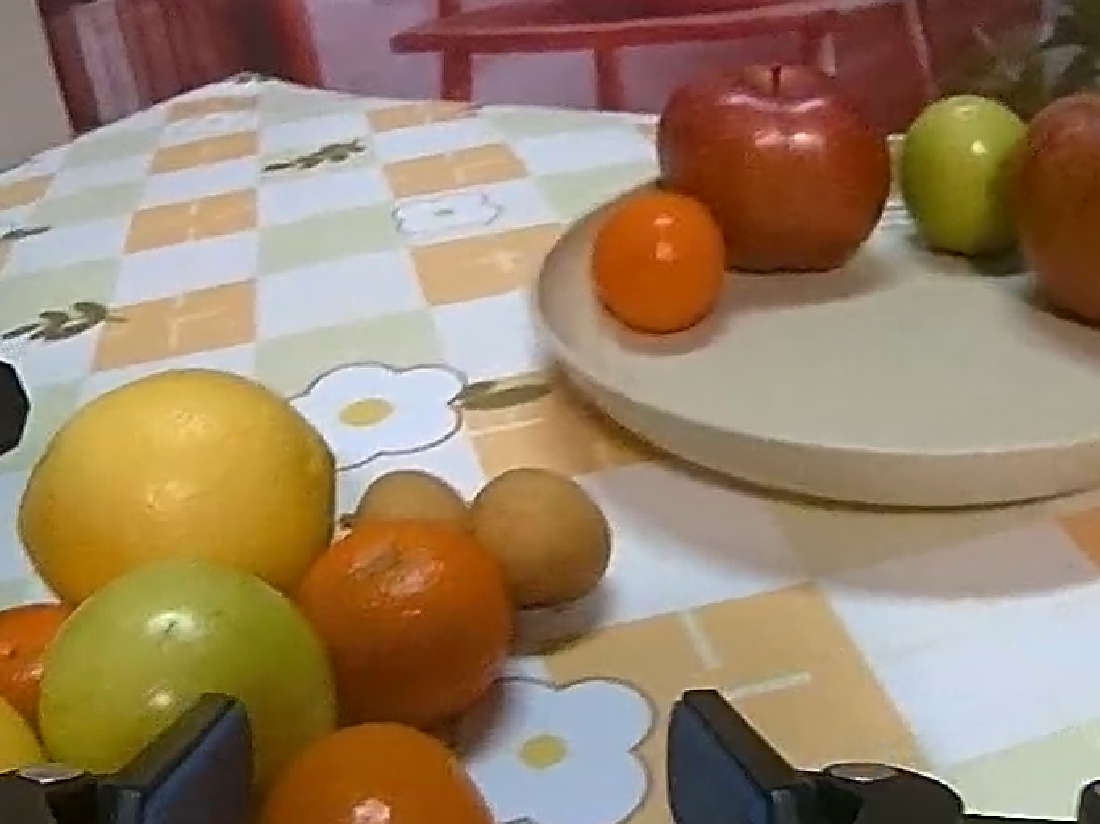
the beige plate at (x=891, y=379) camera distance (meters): 0.28
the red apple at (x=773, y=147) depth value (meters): 0.31
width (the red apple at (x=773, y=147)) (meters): 0.06
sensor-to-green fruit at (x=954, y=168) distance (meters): 0.31
